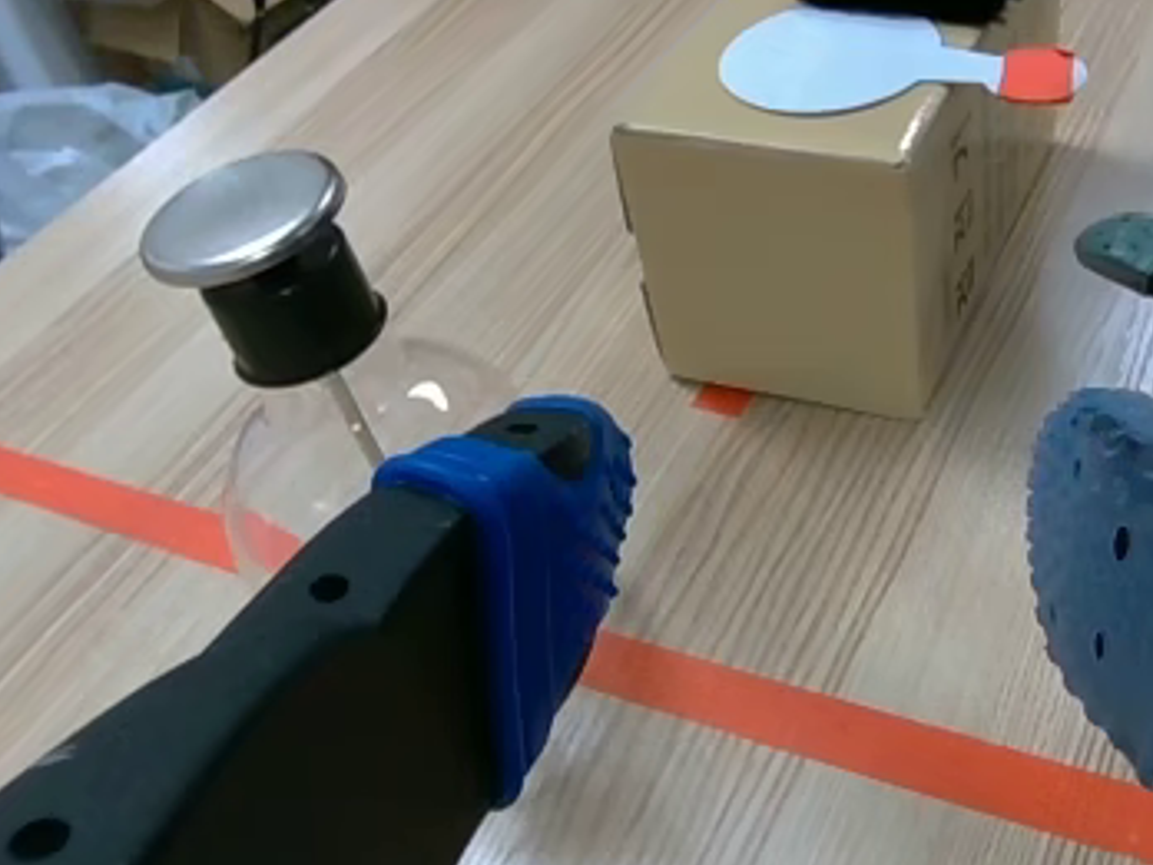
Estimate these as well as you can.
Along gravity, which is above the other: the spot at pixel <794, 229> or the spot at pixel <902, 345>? spot at pixel <794, 229>
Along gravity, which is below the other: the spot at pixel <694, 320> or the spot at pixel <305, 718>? spot at pixel <694, 320>
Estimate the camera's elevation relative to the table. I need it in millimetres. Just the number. 304
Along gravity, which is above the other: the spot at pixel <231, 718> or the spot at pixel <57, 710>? spot at pixel <231, 718>
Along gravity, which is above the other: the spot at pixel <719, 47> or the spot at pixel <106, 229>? spot at pixel <719, 47>
